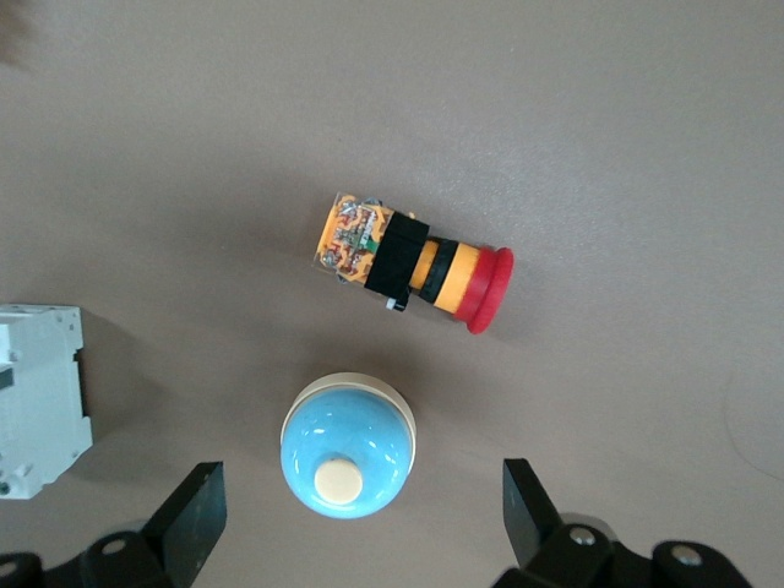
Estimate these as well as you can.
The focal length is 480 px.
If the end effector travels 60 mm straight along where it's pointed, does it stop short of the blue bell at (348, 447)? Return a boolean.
false
